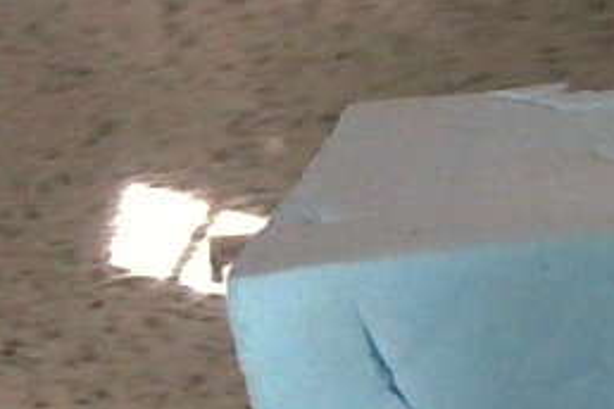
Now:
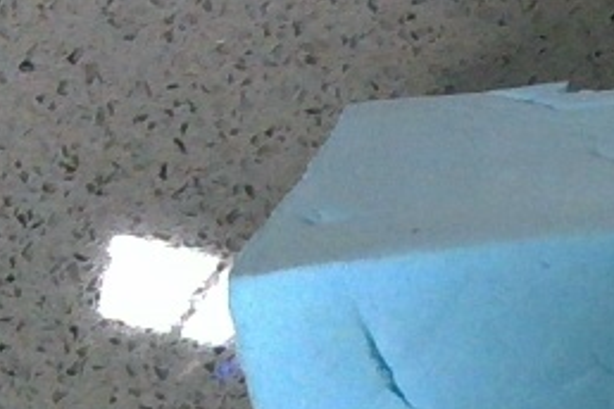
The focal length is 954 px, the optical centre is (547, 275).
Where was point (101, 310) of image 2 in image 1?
out of view
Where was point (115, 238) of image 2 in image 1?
out of view
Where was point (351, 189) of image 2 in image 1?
moved
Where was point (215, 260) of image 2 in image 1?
out of view
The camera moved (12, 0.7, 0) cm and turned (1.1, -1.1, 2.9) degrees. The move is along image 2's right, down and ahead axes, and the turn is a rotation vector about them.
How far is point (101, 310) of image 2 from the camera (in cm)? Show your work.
Match in image 1: out of view, so can't triangulate
Depth ≈ 19.1 cm
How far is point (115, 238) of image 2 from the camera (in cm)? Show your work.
Match in image 1: out of view, so can't triangulate
Depth ≈ 18.9 cm
